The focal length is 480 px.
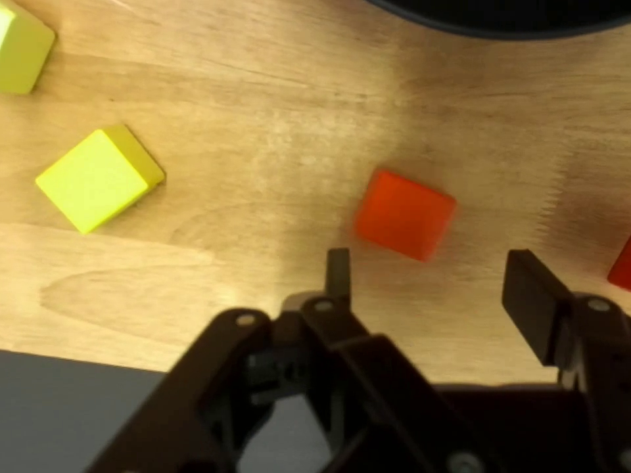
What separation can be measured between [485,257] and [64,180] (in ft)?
0.572

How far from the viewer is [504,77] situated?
18.1 cm

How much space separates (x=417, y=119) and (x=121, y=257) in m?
0.145

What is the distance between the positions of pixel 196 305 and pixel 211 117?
8.8 centimetres

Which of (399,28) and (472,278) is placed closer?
(399,28)

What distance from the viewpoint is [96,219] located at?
198 mm

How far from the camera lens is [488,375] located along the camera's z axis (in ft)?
0.748

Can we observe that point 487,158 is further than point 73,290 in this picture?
No

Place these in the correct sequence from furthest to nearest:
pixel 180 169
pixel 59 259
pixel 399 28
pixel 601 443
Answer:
pixel 59 259, pixel 180 169, pixel 399 28, pixel 601 443

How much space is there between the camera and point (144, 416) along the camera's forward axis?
87mm

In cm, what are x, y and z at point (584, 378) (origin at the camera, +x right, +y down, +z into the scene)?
(5.0, 2.7, 8.7)

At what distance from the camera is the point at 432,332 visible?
0.223 m

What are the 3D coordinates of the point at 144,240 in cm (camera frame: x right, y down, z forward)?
(-7.6, 0.2, 22.3)

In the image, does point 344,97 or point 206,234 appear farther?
point 206,234

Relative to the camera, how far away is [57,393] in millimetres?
259

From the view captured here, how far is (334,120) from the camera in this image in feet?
0.638

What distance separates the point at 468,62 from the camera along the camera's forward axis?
18.1 cm

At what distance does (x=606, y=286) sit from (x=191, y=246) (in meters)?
0.186

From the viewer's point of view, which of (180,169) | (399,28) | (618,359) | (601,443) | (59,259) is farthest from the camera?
(59,259)

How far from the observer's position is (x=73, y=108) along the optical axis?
20.5 cm

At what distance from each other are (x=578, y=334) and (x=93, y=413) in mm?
245

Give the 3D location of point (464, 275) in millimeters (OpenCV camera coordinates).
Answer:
(67, 18, 211)

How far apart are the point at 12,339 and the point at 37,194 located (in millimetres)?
80
